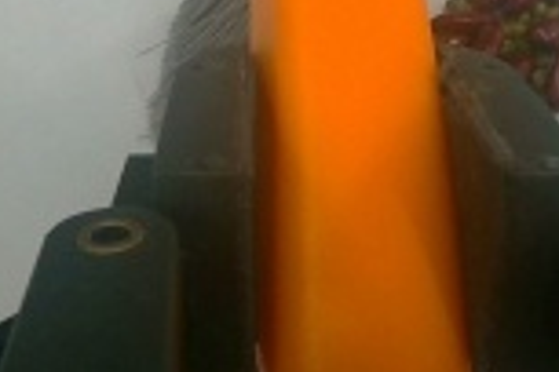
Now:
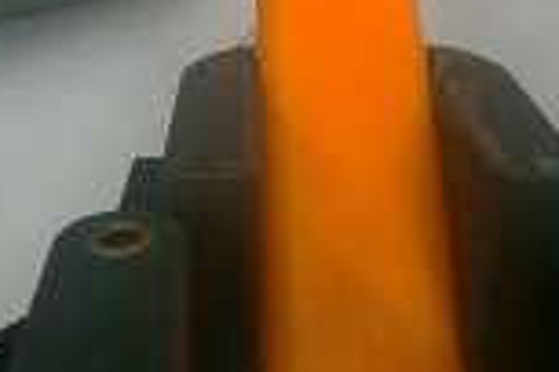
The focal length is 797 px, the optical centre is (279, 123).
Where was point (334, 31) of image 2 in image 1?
moved
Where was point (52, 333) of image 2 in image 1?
on the gripper
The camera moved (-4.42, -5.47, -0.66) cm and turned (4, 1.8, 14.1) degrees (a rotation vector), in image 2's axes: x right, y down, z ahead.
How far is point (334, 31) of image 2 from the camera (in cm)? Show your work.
Match in image 1: it moved, so can't triangulate
Depth ≈ 9.7 cm
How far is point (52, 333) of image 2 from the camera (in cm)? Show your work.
Match in image 1: it moves with the camera, so can't triangulate
Depth ≈ 6.1 cm
